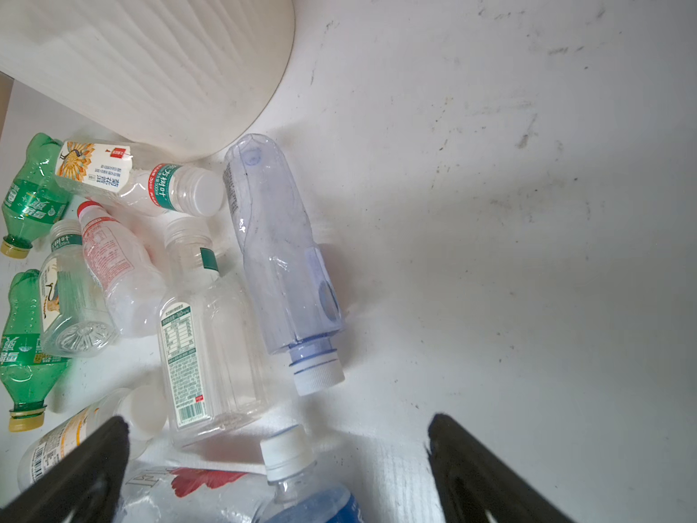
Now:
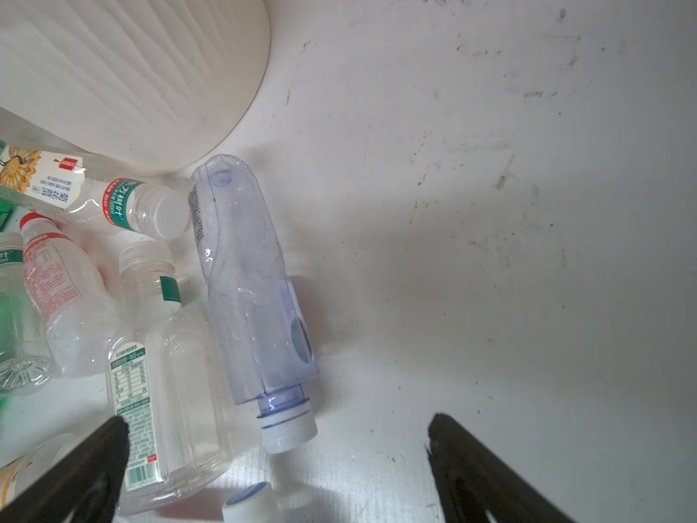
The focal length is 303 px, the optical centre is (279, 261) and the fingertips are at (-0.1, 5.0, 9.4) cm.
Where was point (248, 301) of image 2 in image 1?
[279, 268]
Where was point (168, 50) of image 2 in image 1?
[202, 40]
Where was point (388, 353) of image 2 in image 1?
[411, 310]
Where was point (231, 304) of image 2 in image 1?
[263, 270]
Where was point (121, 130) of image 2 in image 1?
[162, 119]
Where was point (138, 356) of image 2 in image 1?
[184, 314]
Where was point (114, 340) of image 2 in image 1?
[163, 302]
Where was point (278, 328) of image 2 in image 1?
[306, 292]
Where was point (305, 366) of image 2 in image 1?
[333, 324]
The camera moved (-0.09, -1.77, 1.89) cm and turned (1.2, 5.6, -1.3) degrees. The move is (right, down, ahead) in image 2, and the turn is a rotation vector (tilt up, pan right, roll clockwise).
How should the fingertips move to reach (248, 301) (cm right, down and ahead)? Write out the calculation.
In image 1: (279, 268)
Lens distortion: small, but non-square pixels can throw off triangulation
Depth by eye ≈ 18.3 cm
Right of the camera = (x − centre x) × depth ÷ focal length = (248 − 279) × 18.3 ÷ 303 = -1.9 cm
Down from the camera = (y − centre y) × depth ÷ focal length = (301 − 261) × 18.3 ÷ 303 = 2.4 cm
Offset = (right, down, depth) − fingertips = (-1.9, 2.4, 18.3) − (-0.1, 5.0, 9.4) = (-1.8, -2.6, 8.9) cm
Between the fingers? no
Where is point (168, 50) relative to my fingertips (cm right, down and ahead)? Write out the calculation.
In image 1: (202, 40)
Lens distortion: small
Corrected for the turn = (202, 40) rotated by (-1.2, -5.6, 1.3) degrees = (176, 41)
Shift in y = 41 − 50 = -9 px, too small to triangulate
Depth by eye ≈ 19.8 cm
Right of the camera ≈ -7.4 cm
Down from the camera ≈ -13.0 cm
Offset = (right, down, depth) − fingertips = (-7.4, -13.0, 19.8) − (-0.1, 5.0, 9.4) = (-7.3, -18.0, 10.4) cm
Between the fingers? no
